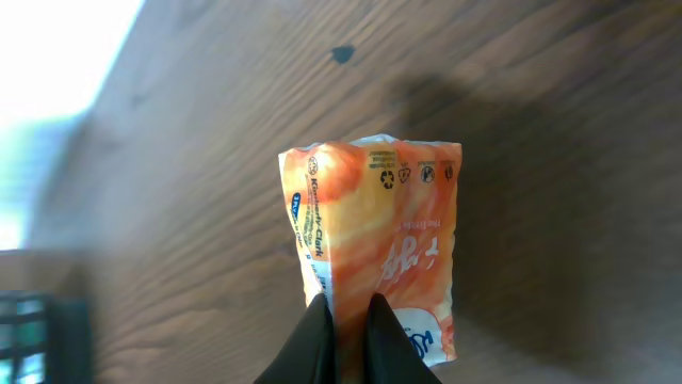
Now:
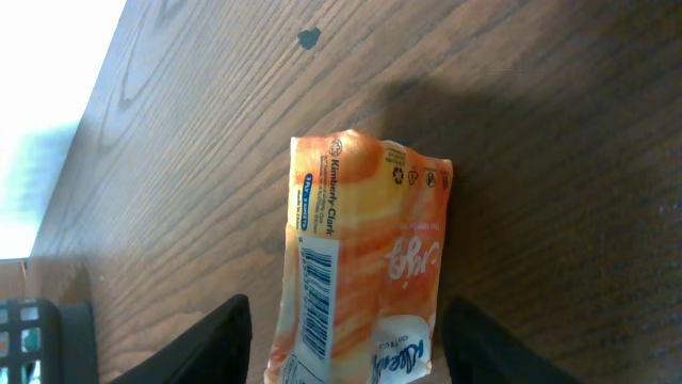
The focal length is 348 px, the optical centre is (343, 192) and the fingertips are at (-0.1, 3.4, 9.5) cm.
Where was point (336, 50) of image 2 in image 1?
[371, 67]
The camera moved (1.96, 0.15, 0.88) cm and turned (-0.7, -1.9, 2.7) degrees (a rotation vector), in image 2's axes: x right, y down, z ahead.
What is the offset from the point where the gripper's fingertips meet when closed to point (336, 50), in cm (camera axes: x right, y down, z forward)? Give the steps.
Match in image 1: (371, 67)
Lens distortion: small
With the camera's turn undone = (371, 67) rotated by (0.7, 1.9, -2.7) degrees = (377, 60)
Shift in x = 377 − 336 = 41 px
Pixels from centre = 377 − 343 = 34 px
Depth = (focal length × move right − pixels from centre × move ahead) / shift = (348 × 1.96 − 34 × 0.88) / 41 = (682.08 − 29.92) / 41 = 652.16 / 41 = 15.9 cm
Right of the camera = (x − centre x) × depth / focal length = (336 − 343) × 15.9 / 348 = -0.3 cm
Down from the camera = (y − centre y) × depth / focal length = (50 − 192) × 15.9 / 348 = -6.5 cm
From the fingertips = (right, down, depth) − fingertips = (-0.3, -6.5, 15.9) − (-0.1, 3.4, 9.5) = (-0.2, -9.9, 6.4) cm
Between the fingers? no
